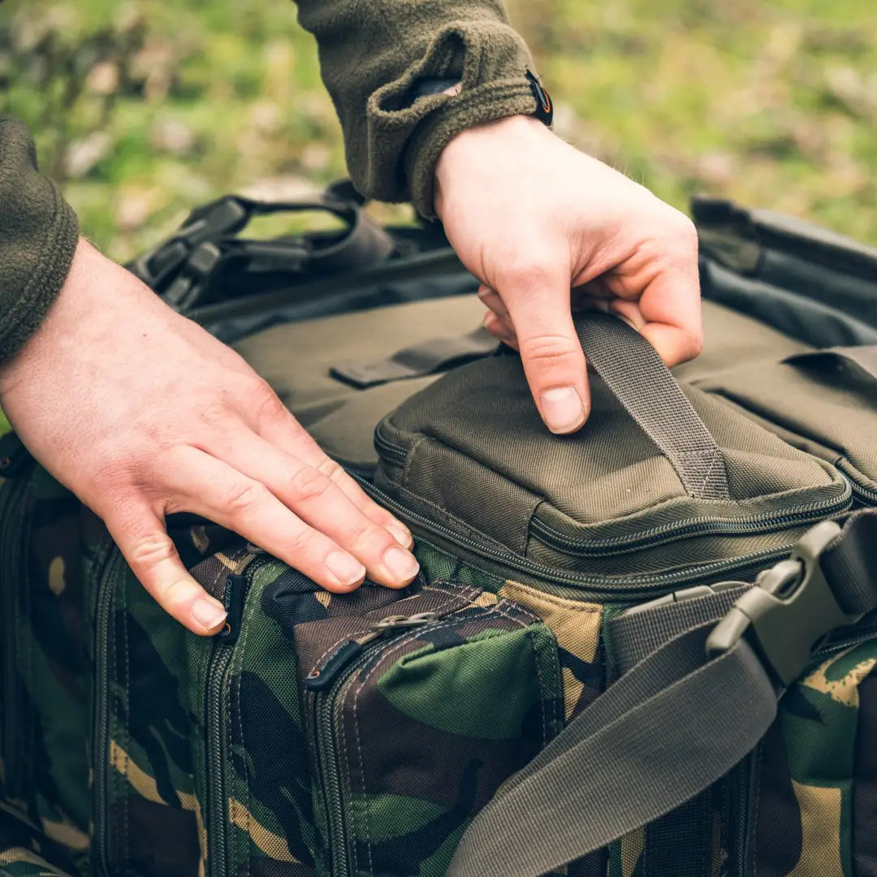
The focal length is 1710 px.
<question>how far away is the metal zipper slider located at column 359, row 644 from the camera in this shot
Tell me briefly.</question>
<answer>Somewhere near 569 mm.</answer>
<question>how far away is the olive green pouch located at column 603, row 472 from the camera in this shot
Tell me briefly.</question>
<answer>Somewhere near 600 mm.</answer>
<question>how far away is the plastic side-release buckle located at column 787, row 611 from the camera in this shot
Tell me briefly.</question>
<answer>Somewhere near 542 mm.</answer>
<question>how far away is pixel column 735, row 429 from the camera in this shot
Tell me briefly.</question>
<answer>Somewhere near 621 mm.</answer>
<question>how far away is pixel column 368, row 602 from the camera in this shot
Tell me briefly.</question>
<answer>Somewhere near 597 mm.</answer>
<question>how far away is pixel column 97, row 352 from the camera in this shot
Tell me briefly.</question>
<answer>Somewhere near 643 mm.</answer>
